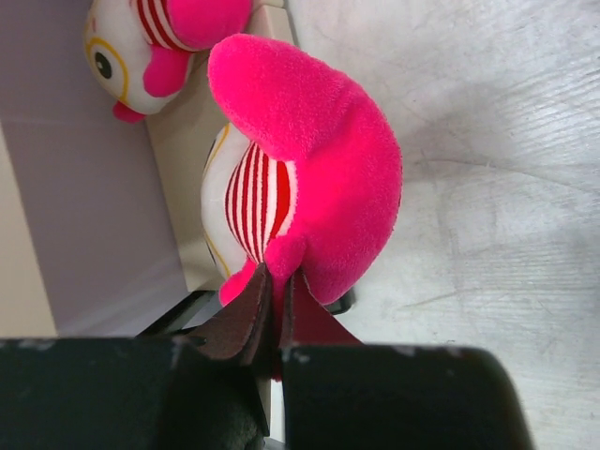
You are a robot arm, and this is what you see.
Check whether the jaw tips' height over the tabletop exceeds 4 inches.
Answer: Yes
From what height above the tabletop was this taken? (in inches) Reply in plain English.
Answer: The camera is at 10 inches.
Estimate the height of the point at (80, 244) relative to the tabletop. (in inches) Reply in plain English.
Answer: Its height is 5 inches.
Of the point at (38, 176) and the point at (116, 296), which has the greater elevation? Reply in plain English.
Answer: The point at (38, 176) is higher.
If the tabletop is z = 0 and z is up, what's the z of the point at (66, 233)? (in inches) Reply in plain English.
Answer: Its height is 5 inches.
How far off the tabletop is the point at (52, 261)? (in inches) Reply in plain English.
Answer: It's 6 inches up.
